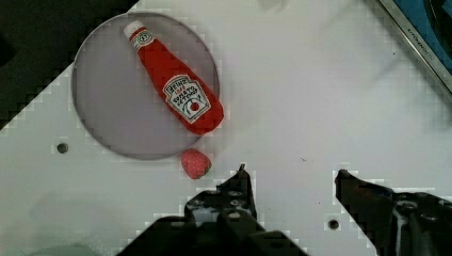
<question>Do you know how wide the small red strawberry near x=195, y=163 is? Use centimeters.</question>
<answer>4.8cm.</answer>
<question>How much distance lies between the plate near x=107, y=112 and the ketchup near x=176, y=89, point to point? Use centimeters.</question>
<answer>13.9cm.</answer>
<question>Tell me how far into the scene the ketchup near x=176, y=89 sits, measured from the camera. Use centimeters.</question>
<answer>48.8cm.</answer>
